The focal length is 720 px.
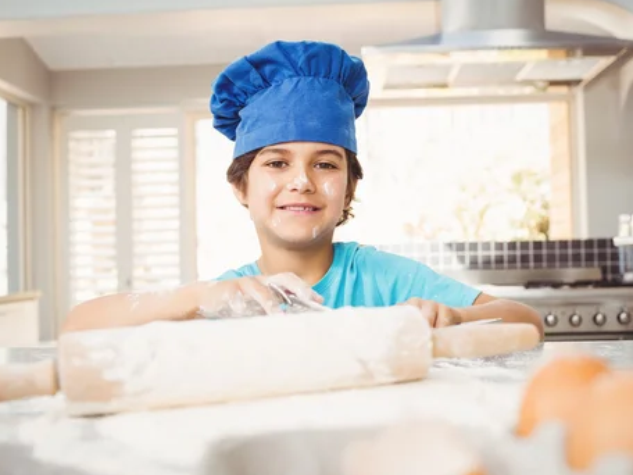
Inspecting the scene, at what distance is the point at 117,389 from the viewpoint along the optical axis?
1.47ft

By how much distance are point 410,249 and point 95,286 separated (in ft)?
7.50

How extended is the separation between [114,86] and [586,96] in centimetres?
294

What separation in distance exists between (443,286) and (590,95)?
353 cm

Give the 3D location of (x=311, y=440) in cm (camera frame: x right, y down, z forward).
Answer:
(0, 10, 36)

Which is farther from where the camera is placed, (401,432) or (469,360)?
(469,360)

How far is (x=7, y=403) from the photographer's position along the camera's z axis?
517 millimetres

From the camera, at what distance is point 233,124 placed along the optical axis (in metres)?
1.37

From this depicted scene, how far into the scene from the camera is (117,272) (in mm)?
4633

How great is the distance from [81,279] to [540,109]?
3.64 m

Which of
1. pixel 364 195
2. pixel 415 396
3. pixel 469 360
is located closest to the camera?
pixel 415 396

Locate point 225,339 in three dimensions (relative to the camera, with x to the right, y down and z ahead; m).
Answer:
(-0.06, 0.07, 0.47)

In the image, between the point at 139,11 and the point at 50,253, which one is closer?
the point at 139,11

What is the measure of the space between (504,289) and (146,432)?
2.47m

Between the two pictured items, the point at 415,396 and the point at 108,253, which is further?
the point at 108,253

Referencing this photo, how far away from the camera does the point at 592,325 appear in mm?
2670

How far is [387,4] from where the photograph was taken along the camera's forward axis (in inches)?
106

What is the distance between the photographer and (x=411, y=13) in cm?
282

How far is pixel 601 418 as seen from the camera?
0.87 feet

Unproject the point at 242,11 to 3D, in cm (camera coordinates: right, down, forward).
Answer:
(-28, -85, 274)

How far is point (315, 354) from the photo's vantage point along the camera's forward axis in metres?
0.48

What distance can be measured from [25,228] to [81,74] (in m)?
1.03

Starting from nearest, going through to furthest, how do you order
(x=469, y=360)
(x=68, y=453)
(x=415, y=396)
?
1. (x=68, y=453)
2. (x=415, y=396)
3. (x=469, y=360)
